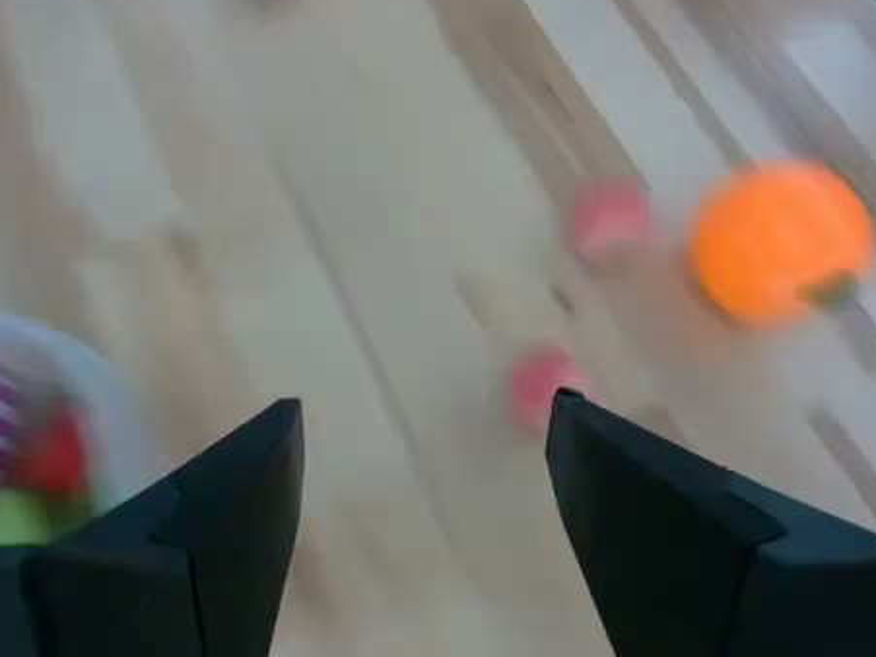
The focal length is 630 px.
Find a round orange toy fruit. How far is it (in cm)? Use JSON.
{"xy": [781, 245], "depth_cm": 19.8}
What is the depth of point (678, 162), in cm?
25.7
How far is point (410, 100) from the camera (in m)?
0.272
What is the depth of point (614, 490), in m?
0.081
